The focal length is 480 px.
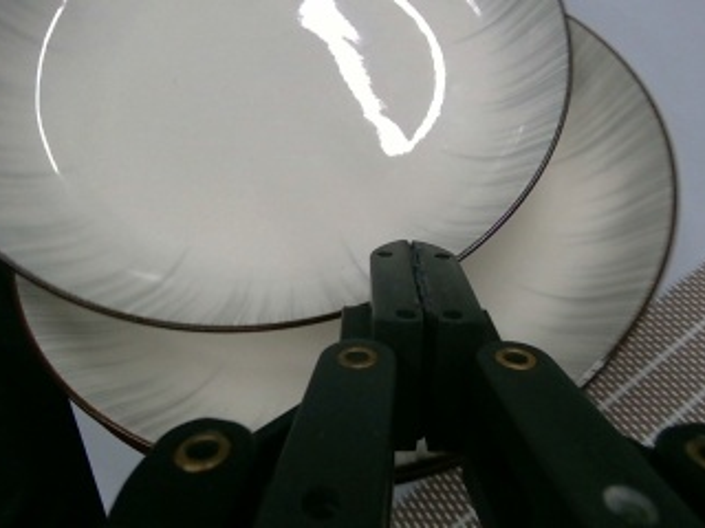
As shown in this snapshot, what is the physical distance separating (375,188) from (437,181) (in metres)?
0.021

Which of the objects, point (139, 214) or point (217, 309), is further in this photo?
point (139, 214)

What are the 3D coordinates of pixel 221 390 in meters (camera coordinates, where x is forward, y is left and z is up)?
(0.122, 0.033, -0.032)

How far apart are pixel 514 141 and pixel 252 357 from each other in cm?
10.4

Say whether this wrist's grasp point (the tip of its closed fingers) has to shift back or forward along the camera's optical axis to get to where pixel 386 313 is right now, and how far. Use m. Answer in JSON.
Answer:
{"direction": "back", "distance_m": 0.033}

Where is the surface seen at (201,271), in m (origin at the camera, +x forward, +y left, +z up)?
(0.156, 0.048, -0.003)

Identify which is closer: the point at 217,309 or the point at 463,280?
the point at 463,280

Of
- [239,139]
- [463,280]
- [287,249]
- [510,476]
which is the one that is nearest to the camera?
[510,476]

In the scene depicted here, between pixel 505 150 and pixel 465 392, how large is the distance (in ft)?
0.331

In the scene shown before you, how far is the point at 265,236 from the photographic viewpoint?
16.3cm

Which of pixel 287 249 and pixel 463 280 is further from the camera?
pixel 287 249

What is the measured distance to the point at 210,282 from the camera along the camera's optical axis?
5.96 inches

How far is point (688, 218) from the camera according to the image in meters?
0.152

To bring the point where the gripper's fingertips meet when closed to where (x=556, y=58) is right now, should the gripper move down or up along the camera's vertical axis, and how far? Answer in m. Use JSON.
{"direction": "up", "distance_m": 0.070}

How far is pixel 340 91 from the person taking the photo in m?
0.187

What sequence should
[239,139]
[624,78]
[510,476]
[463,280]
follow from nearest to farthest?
[510,476]
[463,280]
[624,78]
[239,139]

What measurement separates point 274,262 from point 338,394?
0.097 metres

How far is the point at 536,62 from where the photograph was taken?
0.153m

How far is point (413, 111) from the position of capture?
0.583ft

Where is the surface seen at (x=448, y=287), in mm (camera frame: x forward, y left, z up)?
(86, -17, -4)

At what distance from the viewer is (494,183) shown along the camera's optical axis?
0.485 ft

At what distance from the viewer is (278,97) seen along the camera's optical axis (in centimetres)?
18.9

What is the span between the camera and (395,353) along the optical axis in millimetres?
77

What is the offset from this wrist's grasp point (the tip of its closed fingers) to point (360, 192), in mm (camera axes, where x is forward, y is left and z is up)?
(55, 10, 31)

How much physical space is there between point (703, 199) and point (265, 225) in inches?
5.82

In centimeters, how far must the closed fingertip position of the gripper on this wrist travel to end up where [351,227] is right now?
5.3
